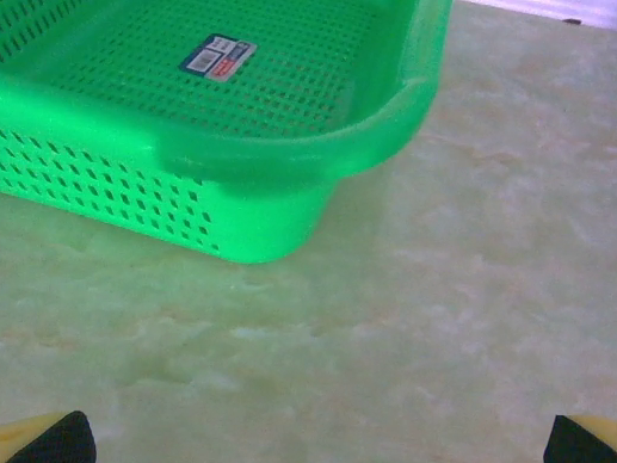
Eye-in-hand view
[request] How far is the small label at (217, 55) from the fingertips, broken down into sideways, up-down and forward-back? Use inches. No need to be exact. Use signs: + is right and down and forward.
[reply] [-3, -2, 11]
